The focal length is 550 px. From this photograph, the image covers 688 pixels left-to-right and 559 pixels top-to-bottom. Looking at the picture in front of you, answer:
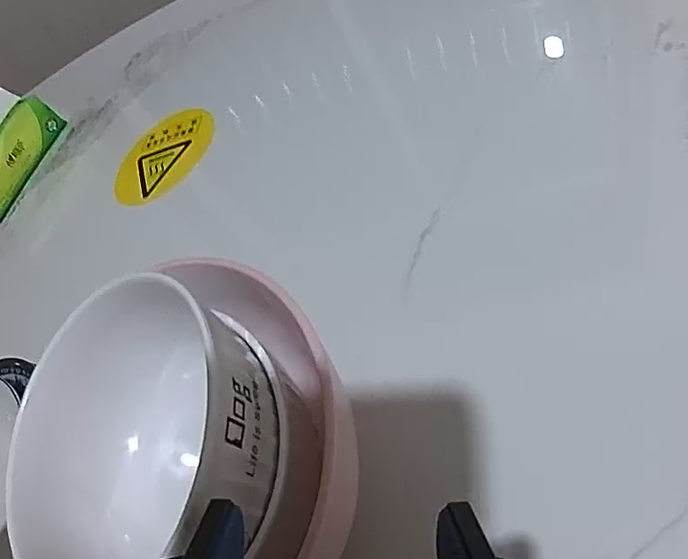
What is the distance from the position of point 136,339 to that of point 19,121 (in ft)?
1.471

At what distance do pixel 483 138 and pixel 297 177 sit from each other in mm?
111

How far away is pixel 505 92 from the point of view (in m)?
0.297

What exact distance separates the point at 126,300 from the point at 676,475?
0.211m

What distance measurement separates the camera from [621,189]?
0.236 meters

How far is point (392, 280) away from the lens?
0.853ft

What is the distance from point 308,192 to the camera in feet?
1.032

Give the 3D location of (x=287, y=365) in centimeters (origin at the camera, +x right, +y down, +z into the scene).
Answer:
(-1.8, 2.7, 17.2)

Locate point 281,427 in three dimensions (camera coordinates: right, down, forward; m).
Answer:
(-0.018, 0.042, 0.150)

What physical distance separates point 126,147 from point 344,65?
0.672 feet

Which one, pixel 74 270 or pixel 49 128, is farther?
pixel 49 128

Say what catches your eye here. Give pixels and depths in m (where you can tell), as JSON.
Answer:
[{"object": "white bowl", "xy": [106, 454], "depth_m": 0.189}, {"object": "pink bowl", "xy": [320, 447]}, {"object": "white marble table", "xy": [613, 251], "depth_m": 0.222}]

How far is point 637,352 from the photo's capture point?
0.196 metres

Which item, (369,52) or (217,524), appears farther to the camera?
(369,52)

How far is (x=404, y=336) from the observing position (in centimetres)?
24.1

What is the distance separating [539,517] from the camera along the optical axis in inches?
7.05

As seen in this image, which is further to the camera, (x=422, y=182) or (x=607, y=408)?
(x=422, y=182)

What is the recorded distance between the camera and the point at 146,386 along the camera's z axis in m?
0.196
